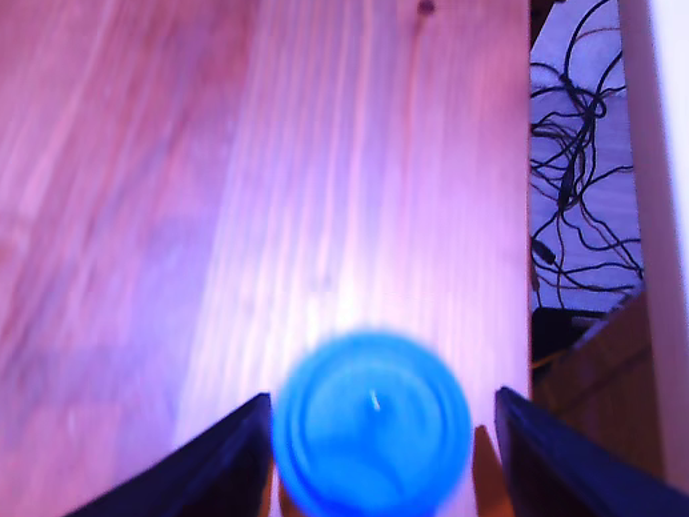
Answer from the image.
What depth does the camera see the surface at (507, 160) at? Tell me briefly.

About 7.0 inches from the camera.

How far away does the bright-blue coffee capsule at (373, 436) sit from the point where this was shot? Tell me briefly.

Depth: 4.1 inches.

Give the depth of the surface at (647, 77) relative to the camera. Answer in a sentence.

It's 7.3 inches away.

